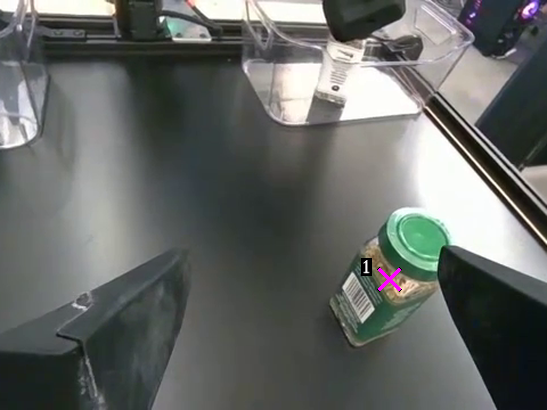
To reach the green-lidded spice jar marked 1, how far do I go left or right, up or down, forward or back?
Should be 1.9 inches to the right, 2.4 inches down and 3.5 inches forward.
